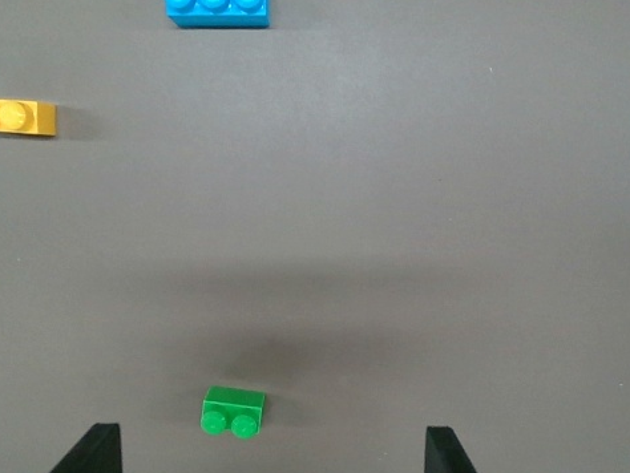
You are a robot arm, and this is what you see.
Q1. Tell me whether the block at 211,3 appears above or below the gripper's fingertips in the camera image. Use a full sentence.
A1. The block at 211,3 appears above the gripper's fingertips in the camera image.

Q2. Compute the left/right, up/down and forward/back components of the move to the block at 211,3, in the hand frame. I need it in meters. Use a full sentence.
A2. The end effector reaches the block at 211,3 with its fingertips after moving 0.078 m left, 0.252 m up and 0.324 m forward.

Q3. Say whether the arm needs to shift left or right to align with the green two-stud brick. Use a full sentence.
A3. Relative to the end effector, the green two-stud brick falls on the left.

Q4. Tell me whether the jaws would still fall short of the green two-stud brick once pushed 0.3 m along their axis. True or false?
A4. true

